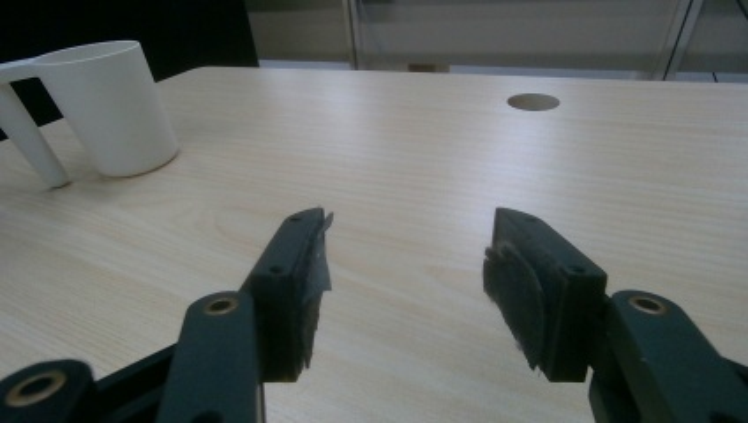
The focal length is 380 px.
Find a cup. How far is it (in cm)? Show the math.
Position in the image: (110, 106)
Endpoints: (68, 47), (97, 169)
Size in the image = √((97 − 68)² + (169 − 47)²) = 125 px
Real size ≈ 10.1 cm
Distance from the camera = focal length × real size ÷ size in the image = 380 × 10.1 ÷ 125 = 30.7 cm
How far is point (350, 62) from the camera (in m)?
1.768
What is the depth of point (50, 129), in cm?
45.6
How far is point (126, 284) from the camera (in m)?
0.219
